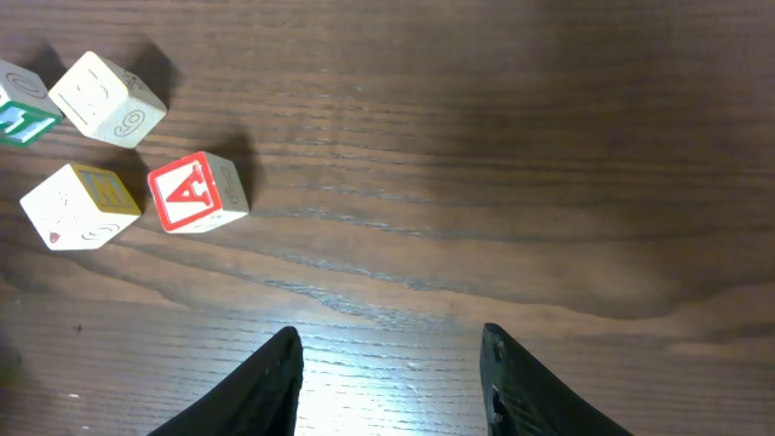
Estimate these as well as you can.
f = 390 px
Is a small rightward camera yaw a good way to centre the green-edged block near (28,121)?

No

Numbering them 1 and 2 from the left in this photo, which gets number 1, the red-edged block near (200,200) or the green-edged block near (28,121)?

The green-edged block

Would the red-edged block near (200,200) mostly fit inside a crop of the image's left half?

Yes

